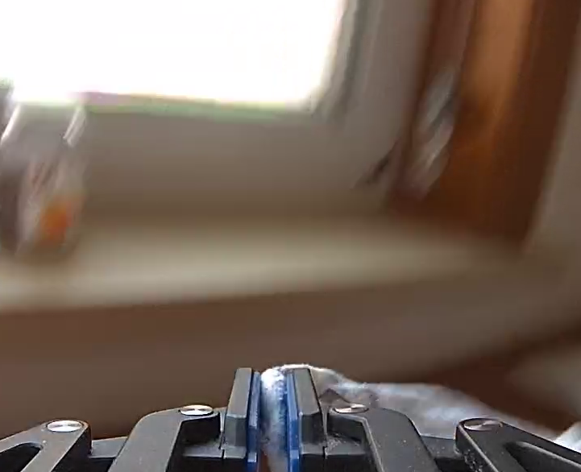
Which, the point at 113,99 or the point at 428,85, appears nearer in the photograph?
the point at 113,99

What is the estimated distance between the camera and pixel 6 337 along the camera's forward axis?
0.818ft

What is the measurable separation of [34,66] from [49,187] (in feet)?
0.413

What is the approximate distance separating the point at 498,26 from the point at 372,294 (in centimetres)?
24.4

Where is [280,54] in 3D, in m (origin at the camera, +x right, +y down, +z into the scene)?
(-0.008, -0.146, 0.466)

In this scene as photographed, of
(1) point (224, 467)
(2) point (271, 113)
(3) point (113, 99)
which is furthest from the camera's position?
(2) point (271, 113)

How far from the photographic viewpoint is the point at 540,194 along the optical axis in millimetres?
484

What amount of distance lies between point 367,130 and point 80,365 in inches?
12.16

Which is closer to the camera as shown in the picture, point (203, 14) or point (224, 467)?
point (224, 467)

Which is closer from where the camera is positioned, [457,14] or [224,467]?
[224,467]

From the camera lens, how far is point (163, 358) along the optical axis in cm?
34.9

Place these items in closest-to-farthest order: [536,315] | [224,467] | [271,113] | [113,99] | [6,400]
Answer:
[224,467], [6,400], [113,99], [271,113], [536,315]

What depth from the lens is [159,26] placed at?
0.406 metres

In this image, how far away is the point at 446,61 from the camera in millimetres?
474

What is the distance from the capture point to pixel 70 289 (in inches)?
10.30

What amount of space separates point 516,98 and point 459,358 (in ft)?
0.756

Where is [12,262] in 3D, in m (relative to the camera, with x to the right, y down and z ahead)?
(-0.135, 0.013, 0.270)

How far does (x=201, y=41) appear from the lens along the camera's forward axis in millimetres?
427

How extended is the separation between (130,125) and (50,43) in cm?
8.0

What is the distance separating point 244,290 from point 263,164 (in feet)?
0.555

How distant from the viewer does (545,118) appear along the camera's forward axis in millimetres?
459

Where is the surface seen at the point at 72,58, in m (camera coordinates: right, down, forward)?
(-0.149, -0.122, 0.377)

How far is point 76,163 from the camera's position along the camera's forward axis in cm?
29.8
